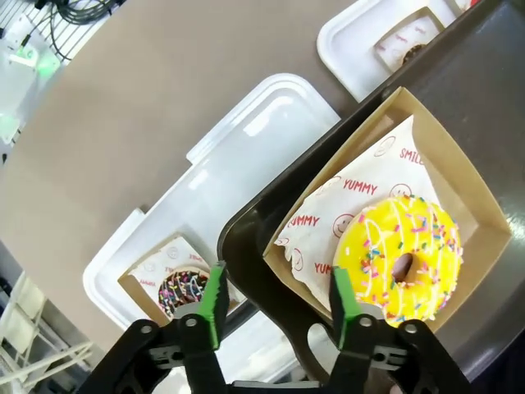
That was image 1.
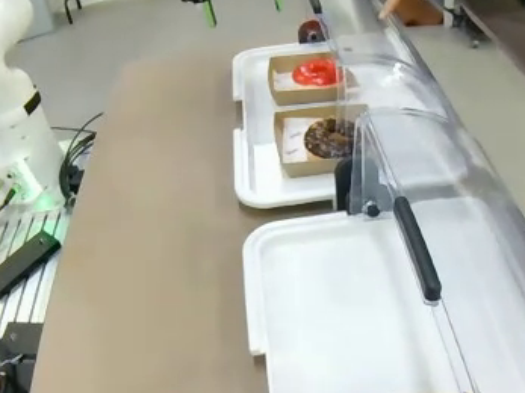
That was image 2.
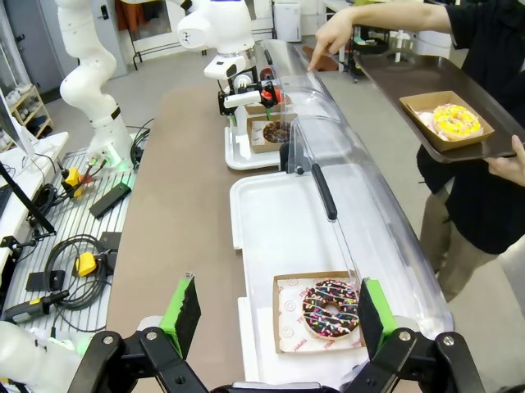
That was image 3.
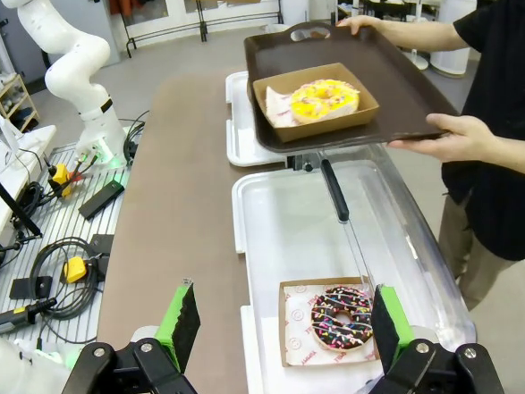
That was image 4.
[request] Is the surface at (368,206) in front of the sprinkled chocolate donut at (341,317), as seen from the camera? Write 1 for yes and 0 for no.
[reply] 0
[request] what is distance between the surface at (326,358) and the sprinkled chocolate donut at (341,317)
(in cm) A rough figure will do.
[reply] 6 cm
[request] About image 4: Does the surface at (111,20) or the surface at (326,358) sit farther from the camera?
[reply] The surface at (111,20)
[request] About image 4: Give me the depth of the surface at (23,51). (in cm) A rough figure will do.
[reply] 333 cm
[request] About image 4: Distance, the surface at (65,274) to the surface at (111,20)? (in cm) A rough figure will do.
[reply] 390 cm
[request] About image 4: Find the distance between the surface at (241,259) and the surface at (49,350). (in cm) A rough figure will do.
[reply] 50 cm
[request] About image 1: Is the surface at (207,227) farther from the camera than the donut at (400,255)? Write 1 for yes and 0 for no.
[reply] 1
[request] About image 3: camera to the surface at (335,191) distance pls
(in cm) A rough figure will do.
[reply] 38 cm
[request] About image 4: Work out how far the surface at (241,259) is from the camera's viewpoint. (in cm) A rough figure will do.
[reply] 55 cm
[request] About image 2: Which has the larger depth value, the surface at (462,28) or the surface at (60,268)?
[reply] The surface at (462,28)
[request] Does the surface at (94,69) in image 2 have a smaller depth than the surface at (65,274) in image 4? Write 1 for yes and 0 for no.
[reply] 0
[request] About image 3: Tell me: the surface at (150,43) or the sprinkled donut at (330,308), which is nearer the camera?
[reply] The sprinkled donut at (330,308)
